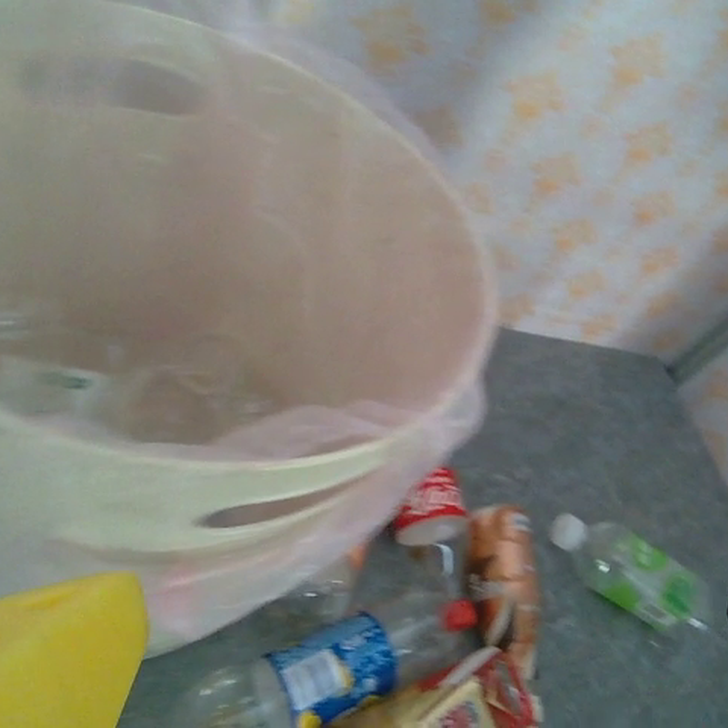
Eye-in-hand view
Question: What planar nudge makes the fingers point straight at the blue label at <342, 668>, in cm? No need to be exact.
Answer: You point straight at the blue label at <342, 668> after moving 6 cm to the left and 27 cm down.

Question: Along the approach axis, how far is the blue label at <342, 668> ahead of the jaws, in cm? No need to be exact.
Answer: The fingertips would draw level with the blue label at <342, 668> after a forward move of 19 cm.

